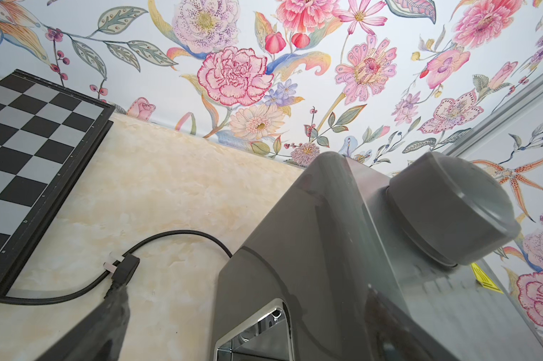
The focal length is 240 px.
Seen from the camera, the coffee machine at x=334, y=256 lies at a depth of 145 mm.
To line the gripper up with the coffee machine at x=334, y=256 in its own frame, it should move 53 mm right and 22 mm down.
